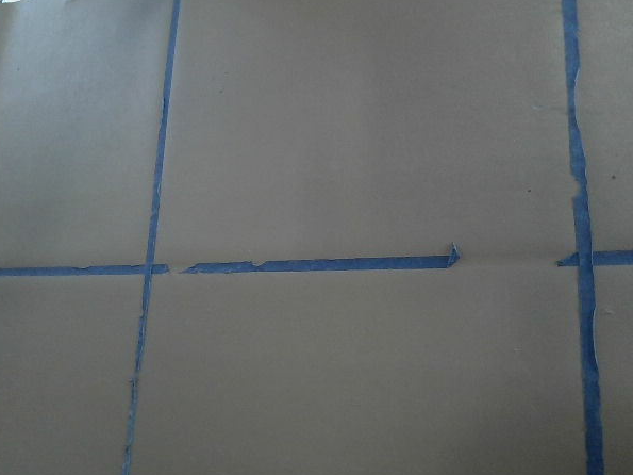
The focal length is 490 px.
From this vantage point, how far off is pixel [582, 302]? I'd say 34 centimeters.
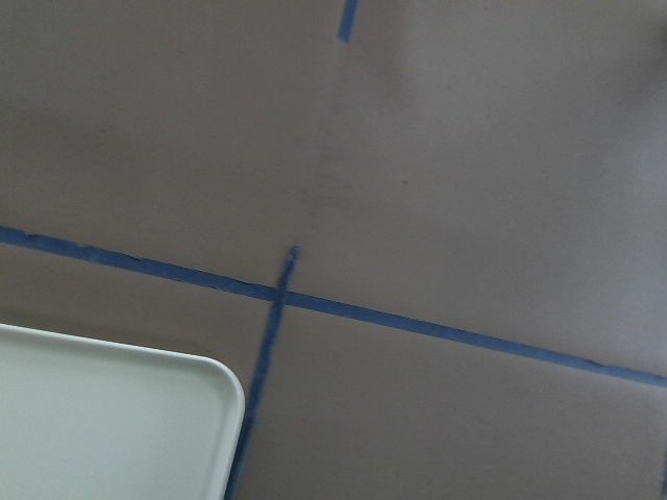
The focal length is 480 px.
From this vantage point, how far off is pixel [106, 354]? I'd say 31 centimeters.
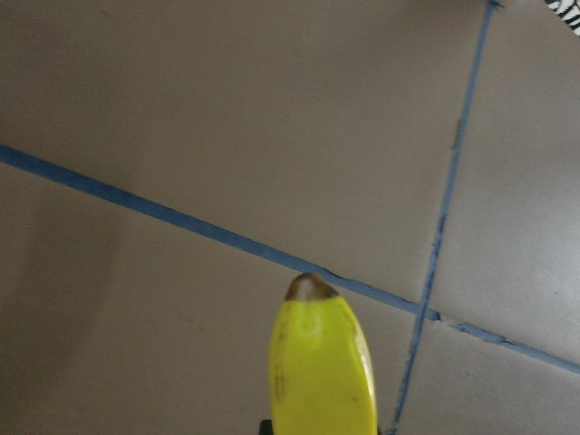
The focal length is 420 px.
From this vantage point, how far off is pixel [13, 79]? I'd say 25 centimeters.
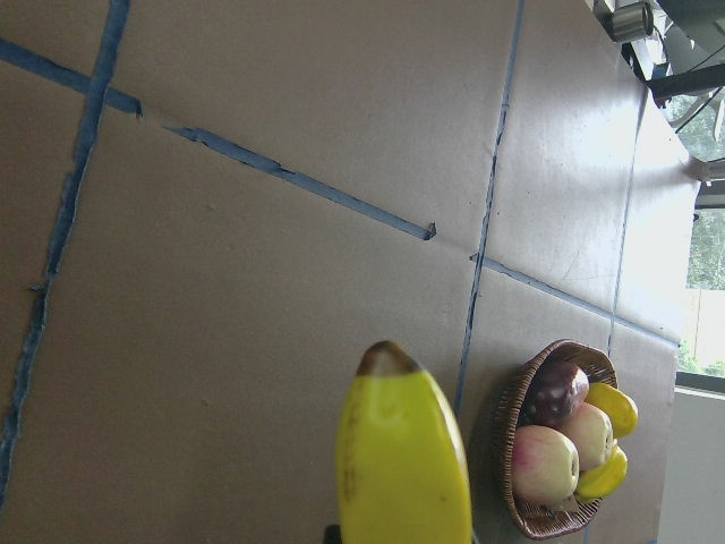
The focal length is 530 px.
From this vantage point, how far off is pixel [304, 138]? I'd say 39 centimeters.
